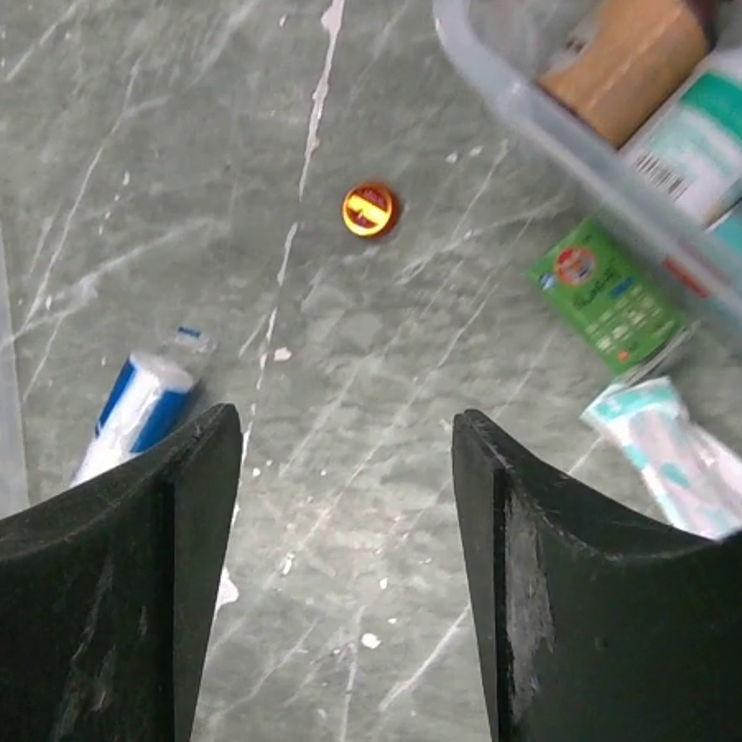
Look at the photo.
> If the photo is flipped horizontally, on which side of the cap @ 369,211 would the brown bottle @ 639,35 appear: right or left?
Left.
> Viewing this photo on a small screen that starts at the top and scrolls down, which of the medicine kit or the green sachet @ 602,290 comes into view last?
The green sachet.
> Would a stick that only spans the distance from the camera to the cap @ 369,211 be long enough to touch the medicine kit from the camera?
Yes.
> If someone blew on the teal packet @ 680,454 from the side facing away from the middle of the photo, which way would it drift in the image, left or right?
Left.
> If pixel size alone were used to judge real size, would that method underestimate or overestimate the medicine kit relative to the green sachet @ 602,290?
Overestimate.
> If the image is turned a quarter turn counterclockwise, does the brown bottle @ 639,35 end up lower or higher than the cap @ 369,211?
Higher.
